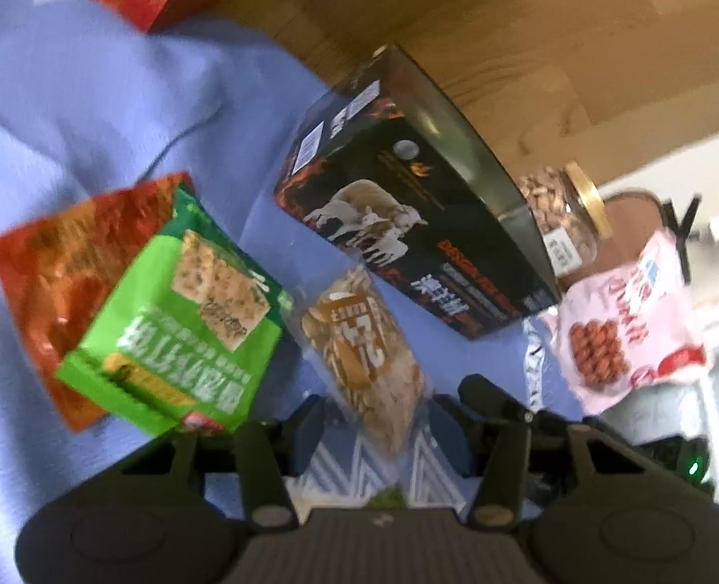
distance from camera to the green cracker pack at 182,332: 0.10 m
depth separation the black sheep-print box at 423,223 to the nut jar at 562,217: 0.11 m
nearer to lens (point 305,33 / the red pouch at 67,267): The red pouch at 67,267
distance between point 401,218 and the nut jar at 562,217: 0.21 m
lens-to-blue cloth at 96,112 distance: 0.12 m
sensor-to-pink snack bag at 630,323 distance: 0.40 m
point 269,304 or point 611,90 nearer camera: Point 269,304
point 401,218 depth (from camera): 0.20 m
